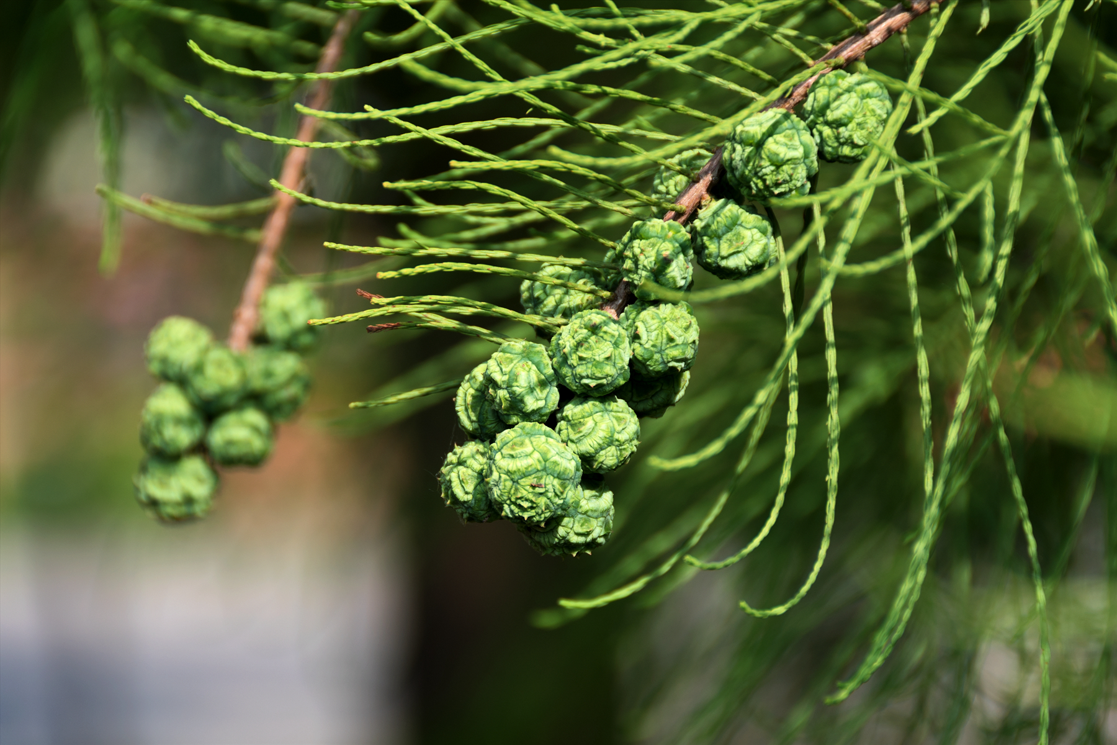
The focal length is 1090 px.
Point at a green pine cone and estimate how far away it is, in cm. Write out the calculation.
Location: (532, 474)
Opposite edges: (530, 422), (533, 524)
Size in pixels = sqrt((533 - 530)^2 + (524 - 422)^2) = 102 px
Physical size: about 2.2 cm
Depth = focal length * physical size / size in pixels = 1090 * 2.2 / 102 = 23.5 cm
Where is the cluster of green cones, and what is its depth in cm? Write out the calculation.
Location: (637, 349)
Opposite edges: (473, 519), (848, 74)
Size in pixels = sqrt((848 - 473)^2 + (519 - 74)^2) = 582 px
Physical size: about 13.0 cm
Depth = focal length * physical size / size in pixels = 1090 * 13.0 / 582 = 24.3 cm
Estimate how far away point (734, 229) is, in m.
0.244
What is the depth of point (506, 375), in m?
0.240
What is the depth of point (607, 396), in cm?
24.7
